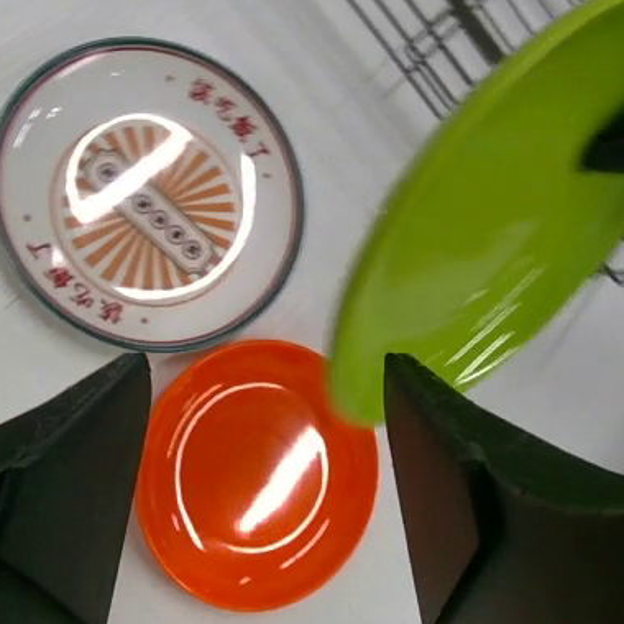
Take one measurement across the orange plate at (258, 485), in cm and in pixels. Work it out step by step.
Physical size ≈ 14.8 cm
Opposite edges: (184, 373), (323, 584)
Apparent size = sqrt((323 - 184)^2 + (584 - 373)^2) = 253 px
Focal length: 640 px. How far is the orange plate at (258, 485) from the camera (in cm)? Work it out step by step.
Depth = focal length * physical size / apparent size = 640 * 14.8 / 253 = 37.4 cm
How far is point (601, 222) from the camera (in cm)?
22.7
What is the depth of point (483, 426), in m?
0.097
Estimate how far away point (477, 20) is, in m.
0.383
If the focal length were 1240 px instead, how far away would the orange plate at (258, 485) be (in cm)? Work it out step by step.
Depth = focal length * physical size / apparent size = 1240 * 14.8 / 253 = 72.5 cm
